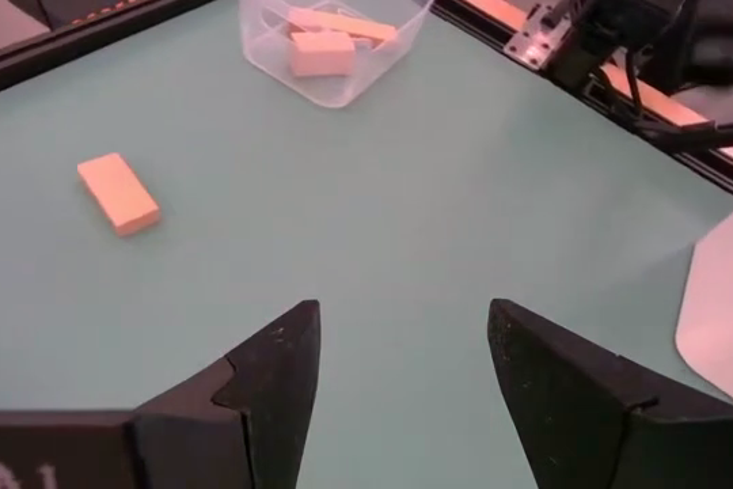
1. How wide is the salmon pink block at (129,205), for grasping purposes? Answer in a sentence.
In reality, the salmon pink block at (129,205) is 30 millimetres wide.
2. distance from camera to the salmon pink block at (129,205)? Answer in a sentence.
The image puts the salmon pink block at (129,205) at a depth of 303 millimetres.
